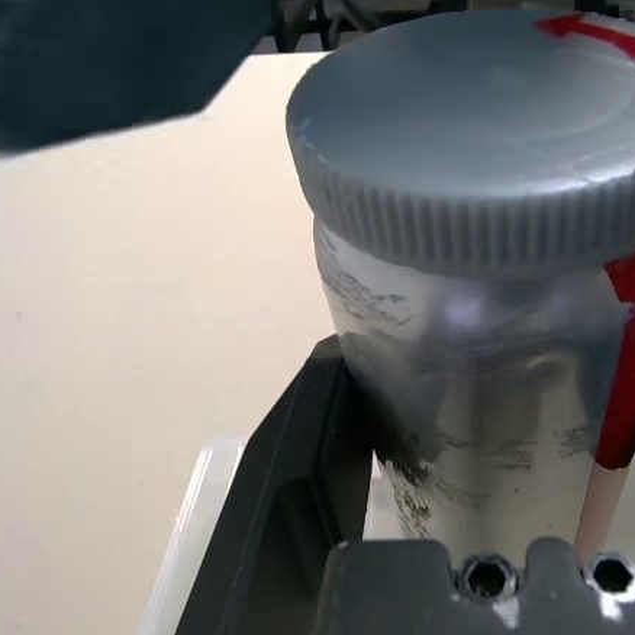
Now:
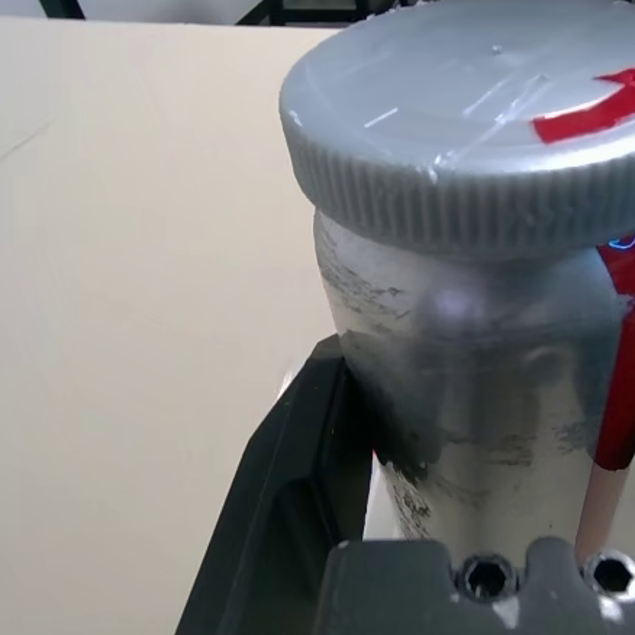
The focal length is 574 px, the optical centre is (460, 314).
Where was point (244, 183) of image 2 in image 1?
[160, 224]
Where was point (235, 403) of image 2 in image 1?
[165, 465]
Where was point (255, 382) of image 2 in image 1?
[185, 439]
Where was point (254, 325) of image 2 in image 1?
[180, 378]
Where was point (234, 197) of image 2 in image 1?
[150, 240]
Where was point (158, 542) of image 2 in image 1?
[89, 630]
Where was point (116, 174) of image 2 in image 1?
[19, 226]
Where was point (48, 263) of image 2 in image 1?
out of view
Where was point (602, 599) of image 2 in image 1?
on the gripper
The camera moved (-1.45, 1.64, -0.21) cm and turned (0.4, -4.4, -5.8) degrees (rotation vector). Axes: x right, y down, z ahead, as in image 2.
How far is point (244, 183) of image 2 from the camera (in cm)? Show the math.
Match in image 1: (160, 224)
Lens distortion: small
Without the rotation = (160, 224) rotated by (-0.4, 4.4, 5.8) degrees = (224, 205)
Disparity in y = 205 - 183 = 22 px
Pixels from centre = 205 - 314 = -109 px
Depth = (focal length * move down - pixels from centre * move ahead) / disparity = (574 * 1.64 - (-109) * (-0.21)) / 22 = (941.36 - 22.89) / 22 = 918.47 / 22 = 41.7 cm
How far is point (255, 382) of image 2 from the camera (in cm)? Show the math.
Match in image 1: (185, 439)
Lens distortion: small
Without the rotation = (185, 439) rotated by (-0.4, 4.4, 5.8) degrees = (226, 414)
Disparity in y = 414 - 382 = 32 px
Pixels from centre = 414 - 314 = 100 px
Depth = (focal length * move down - pixels from centre * move ahead) / disparity = (574 * 1.64 - 100 * (-0.21)) / 32 = (941.36 - (-21)) / 32 = 962.36 / 32 = 30.1 cm
